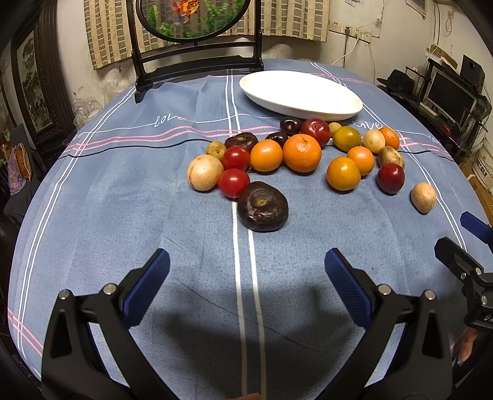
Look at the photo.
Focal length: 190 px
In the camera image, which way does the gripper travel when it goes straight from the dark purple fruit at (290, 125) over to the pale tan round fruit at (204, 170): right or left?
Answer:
left
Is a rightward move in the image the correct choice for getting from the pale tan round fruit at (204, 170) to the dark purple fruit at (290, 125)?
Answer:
yes
